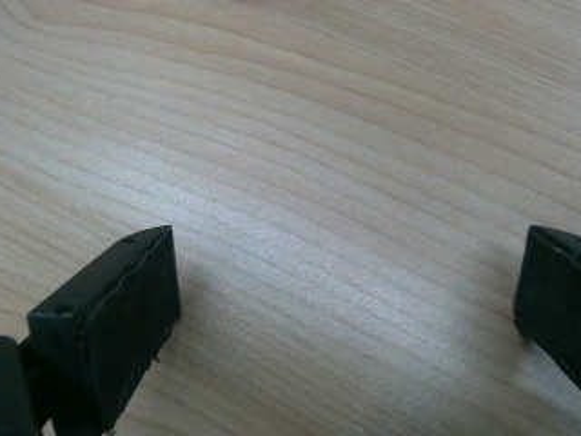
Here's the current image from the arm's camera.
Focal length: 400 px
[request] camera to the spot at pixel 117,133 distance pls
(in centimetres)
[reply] It's 12.1 cm away.
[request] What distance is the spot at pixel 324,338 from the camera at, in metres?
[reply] About 0.095 m from the camera.
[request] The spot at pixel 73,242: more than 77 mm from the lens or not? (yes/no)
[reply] yes
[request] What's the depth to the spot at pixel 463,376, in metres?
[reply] That's 0.090 m.
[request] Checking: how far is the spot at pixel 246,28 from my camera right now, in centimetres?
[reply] Depth: 13.2 cm.
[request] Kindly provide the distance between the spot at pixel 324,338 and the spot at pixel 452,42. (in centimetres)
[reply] Estimated: 10.1 cm.
